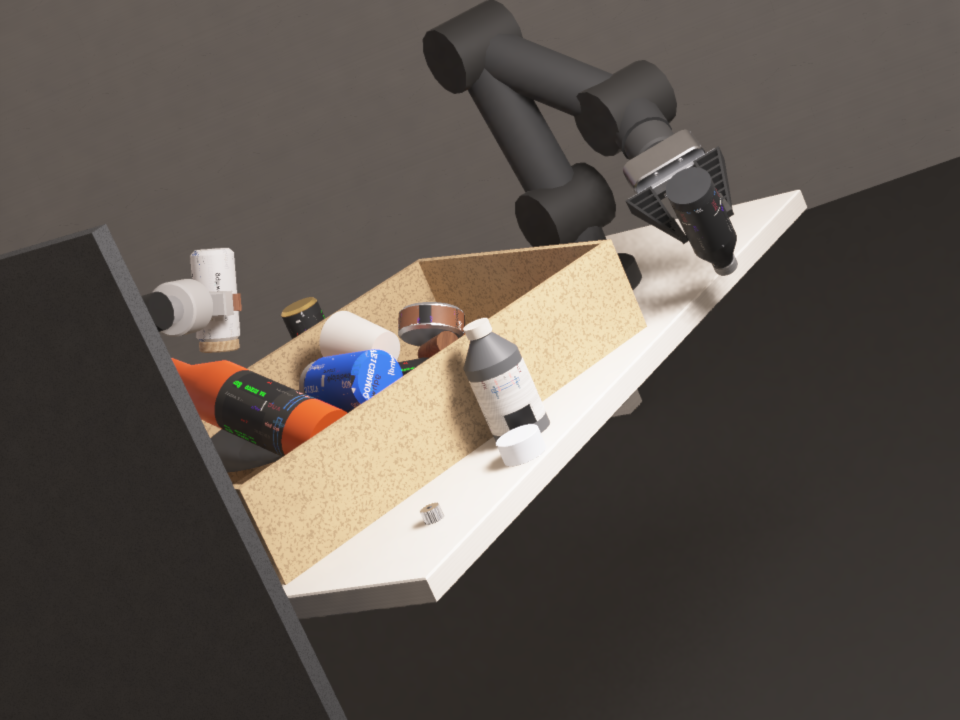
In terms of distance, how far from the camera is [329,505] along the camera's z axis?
7.911 feet

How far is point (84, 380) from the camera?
201.7 centimetres

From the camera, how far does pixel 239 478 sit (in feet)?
9.171

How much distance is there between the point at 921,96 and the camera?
18.539 ft

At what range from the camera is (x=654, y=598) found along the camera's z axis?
12.899ft

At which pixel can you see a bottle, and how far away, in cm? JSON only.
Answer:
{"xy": [501, 381], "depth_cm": 246.7}

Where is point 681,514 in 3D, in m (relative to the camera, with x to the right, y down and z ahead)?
(0.390, 0.299, 4.239)

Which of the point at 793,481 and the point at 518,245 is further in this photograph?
the point at 518,245

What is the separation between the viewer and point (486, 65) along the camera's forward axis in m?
2.821

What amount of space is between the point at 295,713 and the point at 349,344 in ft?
2.497

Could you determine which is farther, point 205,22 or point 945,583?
point 205,22

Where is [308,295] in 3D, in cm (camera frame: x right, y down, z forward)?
(-48.2, -18.1, 615.7)

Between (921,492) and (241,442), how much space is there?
1623 mm

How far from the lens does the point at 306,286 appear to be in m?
6.149

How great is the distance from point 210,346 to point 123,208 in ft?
10.445

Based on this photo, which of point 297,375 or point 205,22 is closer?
point 297,375

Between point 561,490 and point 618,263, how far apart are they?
1.993 m

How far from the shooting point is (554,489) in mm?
4650
